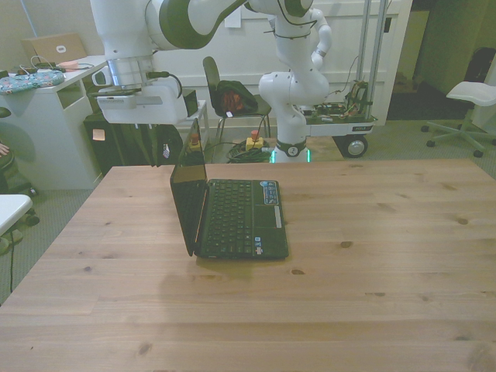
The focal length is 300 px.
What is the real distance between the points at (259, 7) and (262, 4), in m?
0.020
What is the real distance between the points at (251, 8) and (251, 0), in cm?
3.3
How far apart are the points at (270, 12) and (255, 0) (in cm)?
5.0
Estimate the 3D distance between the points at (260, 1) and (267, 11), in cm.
3.2
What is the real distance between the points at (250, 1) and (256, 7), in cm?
2.3
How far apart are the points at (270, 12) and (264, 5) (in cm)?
2.6
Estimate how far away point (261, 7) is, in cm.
83.3
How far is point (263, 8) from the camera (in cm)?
83.0
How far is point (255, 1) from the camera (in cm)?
82.8
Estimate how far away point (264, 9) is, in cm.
83.6
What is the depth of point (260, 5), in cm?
82.6
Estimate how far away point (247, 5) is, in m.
0.862
